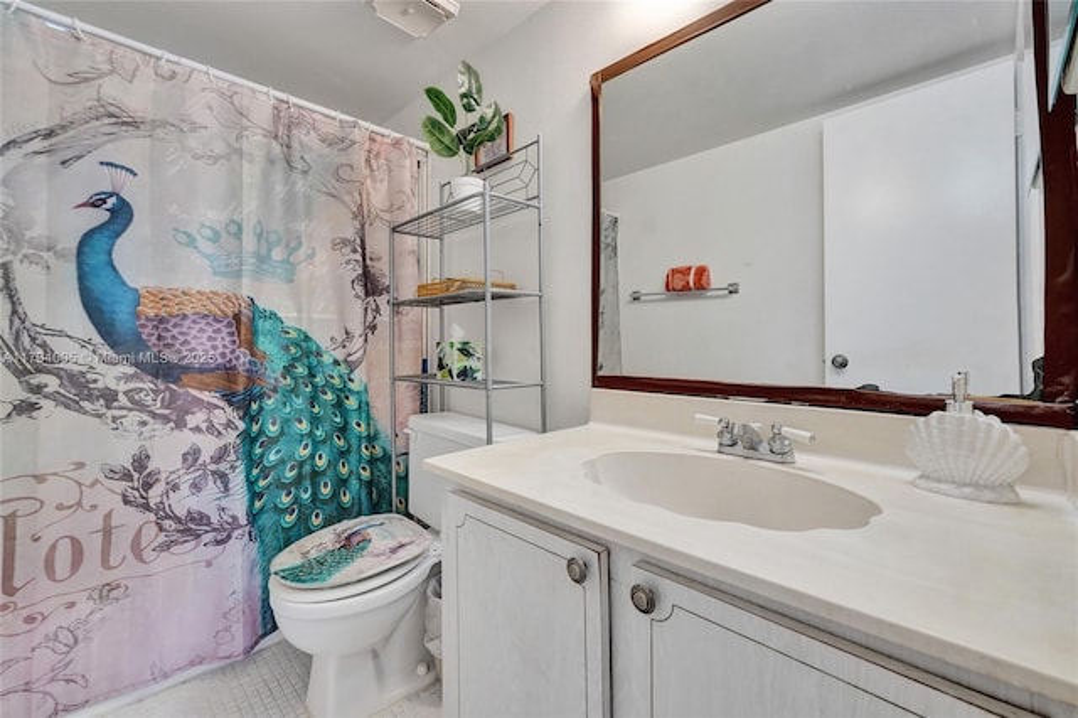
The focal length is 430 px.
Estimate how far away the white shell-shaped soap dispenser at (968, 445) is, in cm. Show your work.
Opposite edges: (966, 371), (966, 499)
Actual span: about 20.0 cm
Span in the image = 499 - 371 = 128 px
Distance from the camera = focal length * actual span / span in the image = 430 * 20.0 / 128 = 67.2 cm
